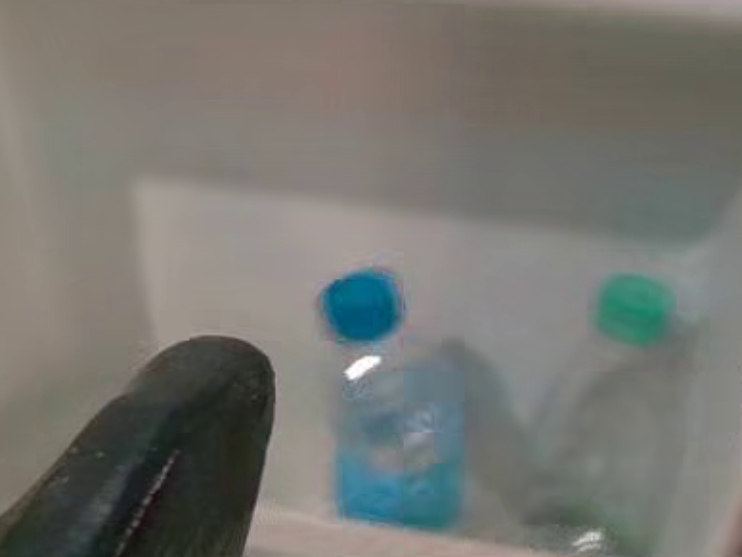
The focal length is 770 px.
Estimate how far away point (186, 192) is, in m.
0.327
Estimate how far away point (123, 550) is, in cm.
6.1
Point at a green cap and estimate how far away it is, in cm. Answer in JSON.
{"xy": [632, 303], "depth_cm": 28.0}
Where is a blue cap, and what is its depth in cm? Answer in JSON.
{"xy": [360, 303], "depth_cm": 28.3}
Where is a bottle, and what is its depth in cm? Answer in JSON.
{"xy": [398, 422], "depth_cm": 30.8}
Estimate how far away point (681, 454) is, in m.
0.301
